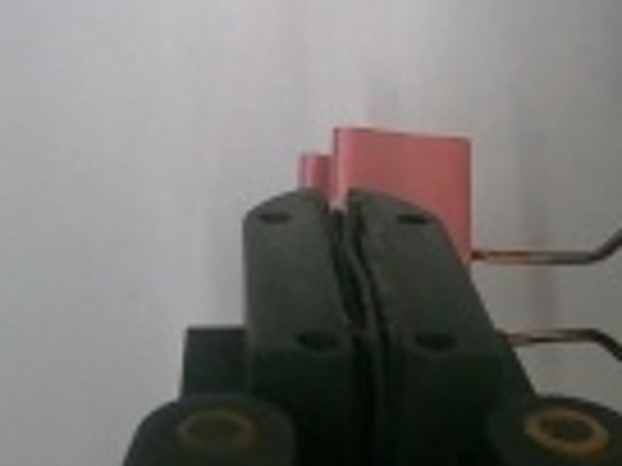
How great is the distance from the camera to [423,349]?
0.08 metres

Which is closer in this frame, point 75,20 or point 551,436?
point 551,436

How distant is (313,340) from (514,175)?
0.10m

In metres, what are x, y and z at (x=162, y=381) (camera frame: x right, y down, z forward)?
(-0.027, 0.027, 0.180)

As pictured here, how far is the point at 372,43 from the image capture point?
0.18 m

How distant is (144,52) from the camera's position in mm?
180

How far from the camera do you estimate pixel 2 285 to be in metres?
0.18

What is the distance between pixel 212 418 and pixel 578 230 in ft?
0.37

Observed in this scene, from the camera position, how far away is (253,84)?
17.9 cm

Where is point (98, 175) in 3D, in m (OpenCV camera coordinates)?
(-0.039, -0.010, 0.181)

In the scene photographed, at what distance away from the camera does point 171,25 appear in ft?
0.59

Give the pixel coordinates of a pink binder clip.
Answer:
[400, 185]

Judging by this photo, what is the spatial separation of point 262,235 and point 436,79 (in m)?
0.07

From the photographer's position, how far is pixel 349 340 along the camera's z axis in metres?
0.09

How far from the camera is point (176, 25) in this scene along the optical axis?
0.18 meters

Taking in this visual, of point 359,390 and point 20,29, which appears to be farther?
point 20,29

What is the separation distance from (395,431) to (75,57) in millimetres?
119

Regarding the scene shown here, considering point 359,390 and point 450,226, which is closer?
point 359,390
